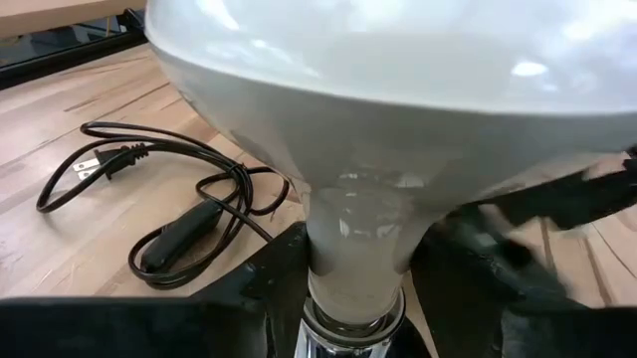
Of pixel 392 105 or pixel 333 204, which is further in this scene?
pixel 333 204

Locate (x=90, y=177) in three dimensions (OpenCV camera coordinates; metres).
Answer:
(-0.186, -0.004, 0.256)

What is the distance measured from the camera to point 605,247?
24.9 cm

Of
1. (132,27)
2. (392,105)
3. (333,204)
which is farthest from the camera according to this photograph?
(132,27)

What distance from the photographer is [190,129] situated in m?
0.338

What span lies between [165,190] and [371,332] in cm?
21.4

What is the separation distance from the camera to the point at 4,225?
0.718ft

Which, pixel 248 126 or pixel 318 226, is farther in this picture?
pixel 318 226

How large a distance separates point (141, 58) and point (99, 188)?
1.034ft

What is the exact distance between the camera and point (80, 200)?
245 millimetres

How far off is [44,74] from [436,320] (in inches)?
21.10

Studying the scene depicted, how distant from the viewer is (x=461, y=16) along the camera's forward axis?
1.85 inches

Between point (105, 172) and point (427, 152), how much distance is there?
0.289 m

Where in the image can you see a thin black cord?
(182, 237)

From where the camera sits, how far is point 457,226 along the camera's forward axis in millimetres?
183

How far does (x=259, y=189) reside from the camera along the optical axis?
274 mm

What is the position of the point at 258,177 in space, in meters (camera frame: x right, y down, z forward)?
(-0.056, -0.004, 0.287)

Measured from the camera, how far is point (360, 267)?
8.6 cm
